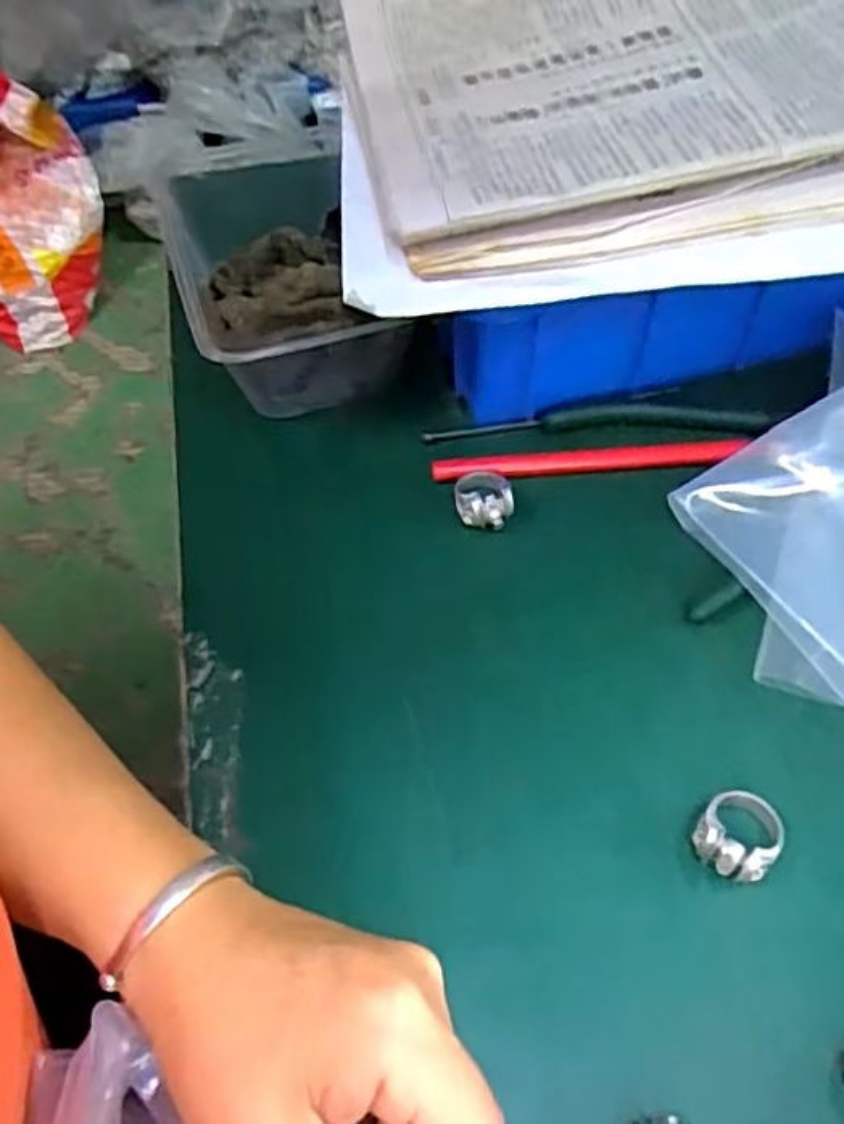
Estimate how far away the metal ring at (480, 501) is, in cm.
39.8
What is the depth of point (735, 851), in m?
0.306
